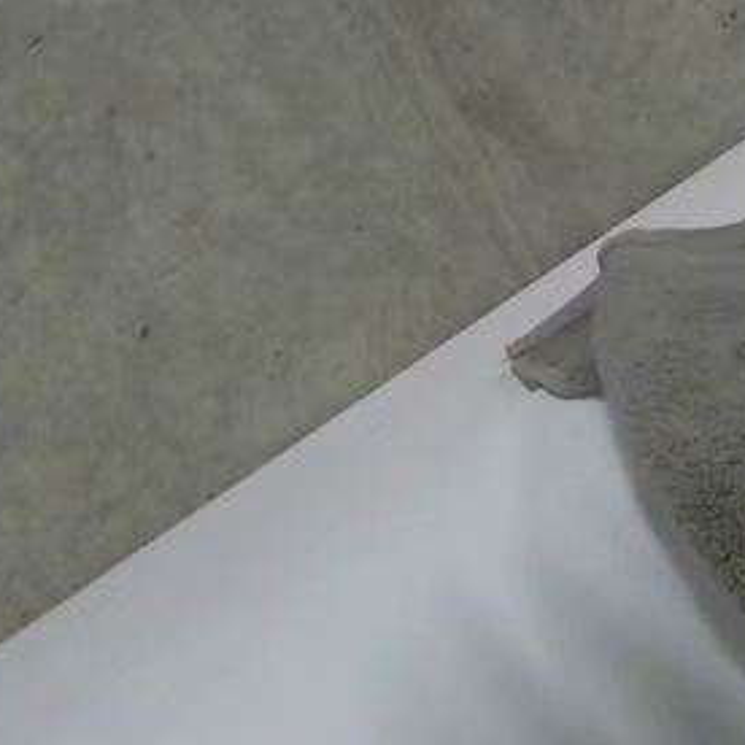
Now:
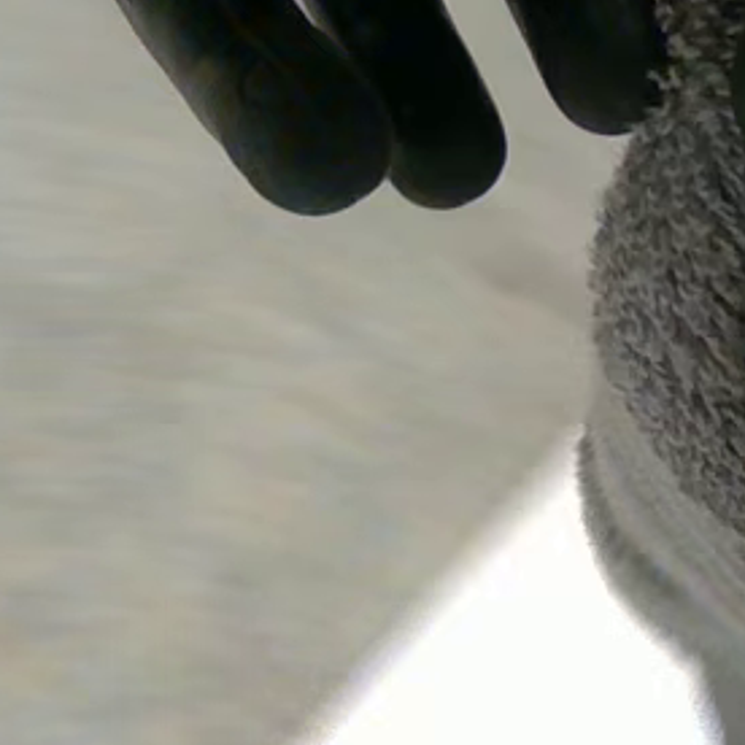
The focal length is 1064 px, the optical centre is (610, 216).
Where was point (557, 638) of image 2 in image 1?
[457, 420]
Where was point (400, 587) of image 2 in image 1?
[305, 383]
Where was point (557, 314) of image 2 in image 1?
[514, 153]
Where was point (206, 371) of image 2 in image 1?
[157, 115]
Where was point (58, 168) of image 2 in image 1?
out of view
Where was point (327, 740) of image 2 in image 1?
[199, 515]
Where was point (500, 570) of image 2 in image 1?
[409, 382]
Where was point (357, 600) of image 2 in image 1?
[259, 385]
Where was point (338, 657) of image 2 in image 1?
[227, 437]
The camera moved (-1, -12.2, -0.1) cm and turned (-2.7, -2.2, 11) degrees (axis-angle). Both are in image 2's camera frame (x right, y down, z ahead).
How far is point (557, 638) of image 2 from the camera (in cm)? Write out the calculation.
In image 1: (457, 420)
Lens distortion: small
With the camera's turn undone = (457, 420) rotated by (2.7, 2.2, -11) degrees = (536, 389)
Disparity in y = 389 - 638 = -249 px
Pixels from centre = 389 - 216 = 173 px
Depth = (focal length · move down - pixels from centre · move ahead) / disparity = (1064 · (-12.2) - 173 · (-0.1)) / (-249) = (-12980.8 - (-17.3)) / (-249) = -12963.5 / (-249) = 52.1 cm
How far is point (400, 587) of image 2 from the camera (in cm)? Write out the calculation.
In image 1: (305, 383)
Lens distortion: small
With the camera's turn undone = (305, 383) rotated by (2.7, 2.2, -11) degrees = (383, 381)
Disparity in y = 381 - 587 = -206 px
Pixels from centre = 381 - 216 = 165 px
Depth = (focal length · move down - pixels from centre · move ahead) / disparity = (1064 · (-12.2) - 165 · (-0.1)) / (-206) = (-12980.8 - (-16.5)) / (-206) = -12964.3 / (-206) = 62.9 cm
